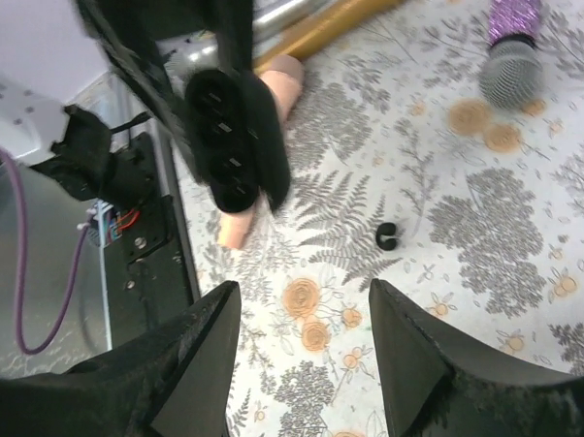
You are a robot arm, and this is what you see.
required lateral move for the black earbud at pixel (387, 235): right
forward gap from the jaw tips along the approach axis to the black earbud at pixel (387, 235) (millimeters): 171
